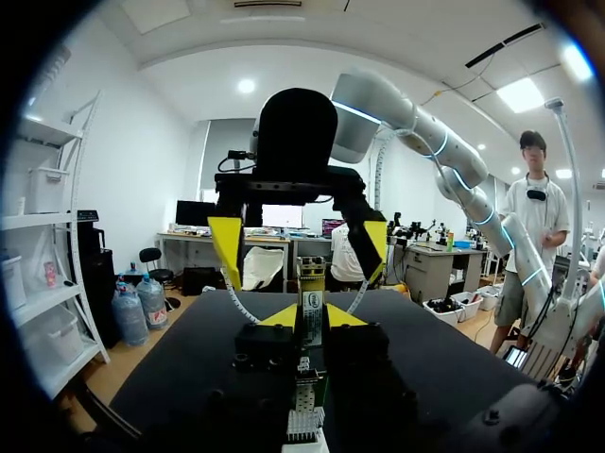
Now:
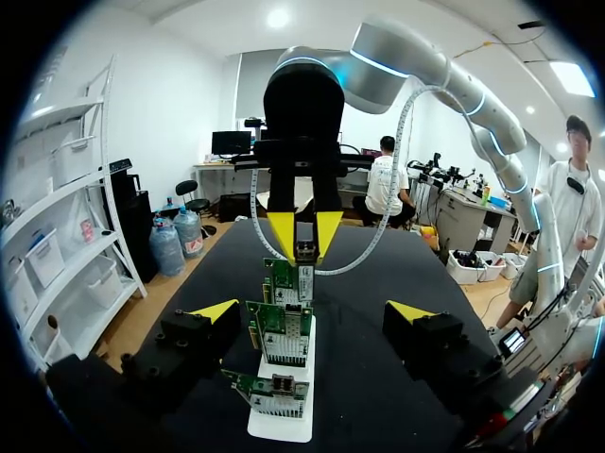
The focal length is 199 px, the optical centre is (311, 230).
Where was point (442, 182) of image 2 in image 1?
[406, 239]
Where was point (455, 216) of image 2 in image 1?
[423, 268]
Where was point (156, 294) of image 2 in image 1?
[119, 362]
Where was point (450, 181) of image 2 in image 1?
[413, 237]
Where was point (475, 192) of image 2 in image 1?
[438, 242]
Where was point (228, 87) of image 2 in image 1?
[194, 155]
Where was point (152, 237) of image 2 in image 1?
[115, 300]
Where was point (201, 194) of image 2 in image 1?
[165, 264]
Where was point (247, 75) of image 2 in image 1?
[213, 143]
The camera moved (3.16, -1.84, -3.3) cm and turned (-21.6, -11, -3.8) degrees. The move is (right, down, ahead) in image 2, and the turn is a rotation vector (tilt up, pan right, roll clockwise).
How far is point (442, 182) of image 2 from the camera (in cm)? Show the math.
Match in image 1: (406, 239)
Lens distortion: too large to triangulate
Estimated depth ~ 174.4 cm
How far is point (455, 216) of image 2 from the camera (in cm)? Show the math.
Match in image 1: (423, 268)
Lens distortion: too large to triangulate
Estimated depth ~ 159.3 cm
